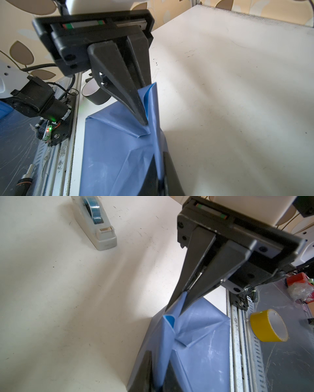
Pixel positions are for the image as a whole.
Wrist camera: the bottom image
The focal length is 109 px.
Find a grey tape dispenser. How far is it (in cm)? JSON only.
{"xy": [95, 224], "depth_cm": 24.0}
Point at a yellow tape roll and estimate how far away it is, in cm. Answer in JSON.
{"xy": [269, 325], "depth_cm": 32.0}
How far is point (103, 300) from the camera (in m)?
0.225
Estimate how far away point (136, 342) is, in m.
0.220
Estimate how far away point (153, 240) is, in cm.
34.0
